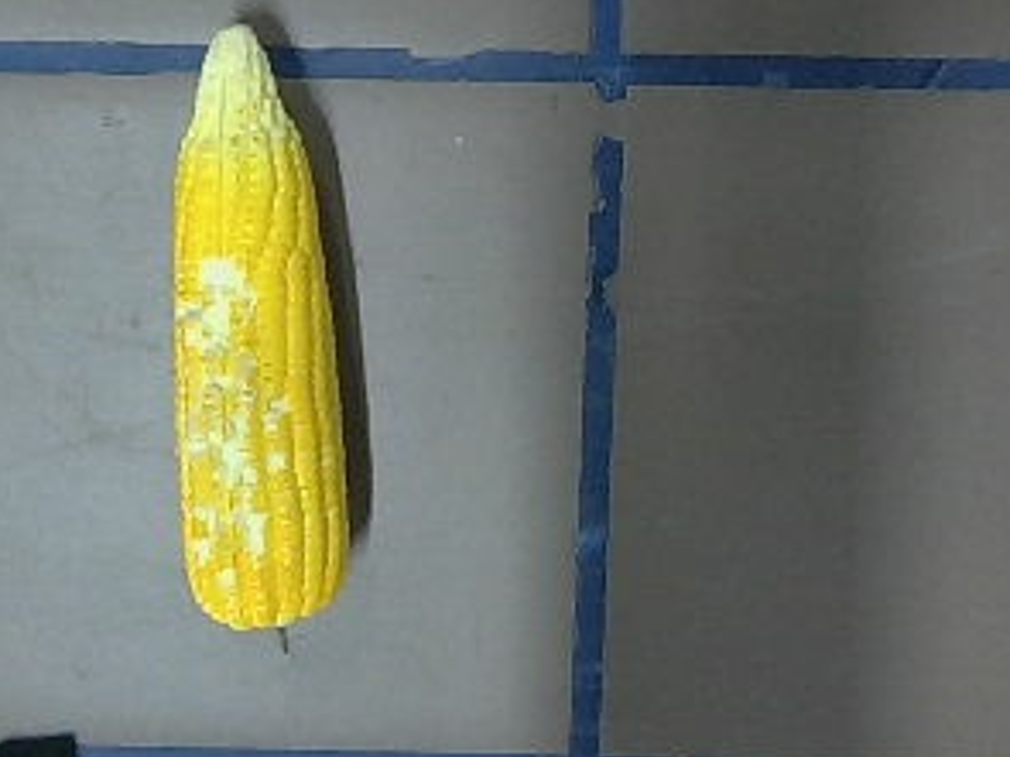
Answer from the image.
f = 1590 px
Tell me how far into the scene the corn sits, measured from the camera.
18.6 in
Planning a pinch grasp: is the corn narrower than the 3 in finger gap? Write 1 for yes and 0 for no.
1
